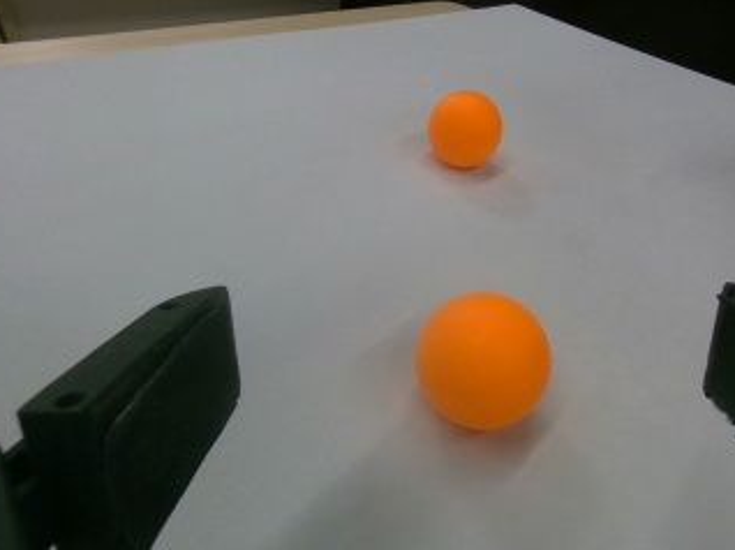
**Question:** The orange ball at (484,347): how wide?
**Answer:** 1.4 in

